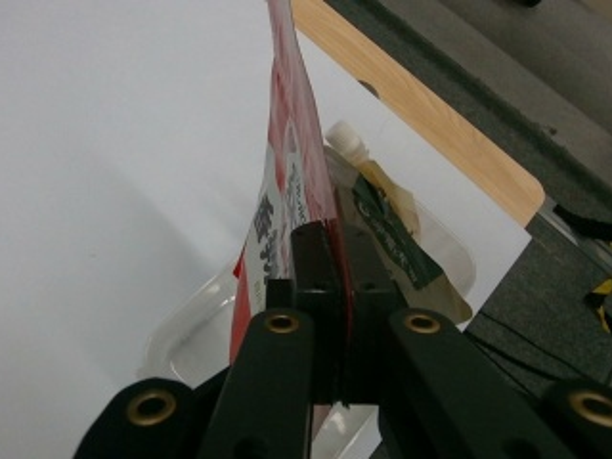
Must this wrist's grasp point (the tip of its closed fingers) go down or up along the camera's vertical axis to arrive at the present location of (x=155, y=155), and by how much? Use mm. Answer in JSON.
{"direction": "up", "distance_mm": 79}

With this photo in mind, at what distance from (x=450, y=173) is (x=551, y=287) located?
3.018 feet

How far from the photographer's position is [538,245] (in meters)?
1.234

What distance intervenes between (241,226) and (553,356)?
1070 mm

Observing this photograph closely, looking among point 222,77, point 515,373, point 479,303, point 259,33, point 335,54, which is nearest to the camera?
point 479,303

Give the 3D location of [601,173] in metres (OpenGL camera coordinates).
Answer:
(0.962, 0.185, -1.383)

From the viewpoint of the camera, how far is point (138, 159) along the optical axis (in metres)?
0.396

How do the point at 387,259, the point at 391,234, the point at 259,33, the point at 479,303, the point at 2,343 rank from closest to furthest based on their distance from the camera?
the point at 391,234 < the point at 387,259 < the point at 2,343 < the point at 479,303 < the point at 259,33

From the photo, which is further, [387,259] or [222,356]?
[222,356]

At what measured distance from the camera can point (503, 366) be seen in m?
1.073

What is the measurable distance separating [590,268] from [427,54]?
33.49 inches

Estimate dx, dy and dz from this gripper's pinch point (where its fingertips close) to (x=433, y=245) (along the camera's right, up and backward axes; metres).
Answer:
(0.100, -0.007, -0.235)

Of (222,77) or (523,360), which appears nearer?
(222,77)

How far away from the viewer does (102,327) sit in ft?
1.088

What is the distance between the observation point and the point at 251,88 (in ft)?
1.498

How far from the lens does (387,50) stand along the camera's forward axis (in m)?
1.413

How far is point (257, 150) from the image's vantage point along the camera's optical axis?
428 mm

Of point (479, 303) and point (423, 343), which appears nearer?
point (423, 343)

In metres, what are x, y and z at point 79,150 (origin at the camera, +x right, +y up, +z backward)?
(-0.217, 0.076, -0.387)

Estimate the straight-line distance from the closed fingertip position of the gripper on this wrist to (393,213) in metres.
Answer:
0.138

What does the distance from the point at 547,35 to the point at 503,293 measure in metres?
1.086

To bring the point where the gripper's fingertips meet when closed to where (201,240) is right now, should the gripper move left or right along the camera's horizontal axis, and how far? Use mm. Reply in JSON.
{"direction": "left", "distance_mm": 100}

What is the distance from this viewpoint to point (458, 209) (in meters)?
0.455

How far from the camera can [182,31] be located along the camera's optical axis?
1.543ft

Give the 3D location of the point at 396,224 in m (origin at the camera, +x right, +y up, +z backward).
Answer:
(0.052, 0.003, -0.241)

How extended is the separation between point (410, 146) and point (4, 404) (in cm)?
44.4

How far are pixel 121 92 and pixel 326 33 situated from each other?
0.274m
